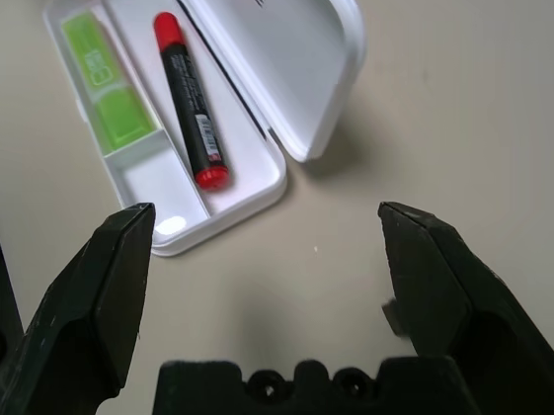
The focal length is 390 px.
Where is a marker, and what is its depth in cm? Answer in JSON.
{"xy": [210, 174], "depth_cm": 20.1}
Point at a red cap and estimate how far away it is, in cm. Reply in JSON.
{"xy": [169, 34], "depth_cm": 23.6}
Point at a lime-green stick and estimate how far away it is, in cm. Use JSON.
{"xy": [120, 111], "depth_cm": 22.3}
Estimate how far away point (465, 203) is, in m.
0.193
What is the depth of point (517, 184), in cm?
19.3
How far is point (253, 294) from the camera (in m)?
0.188
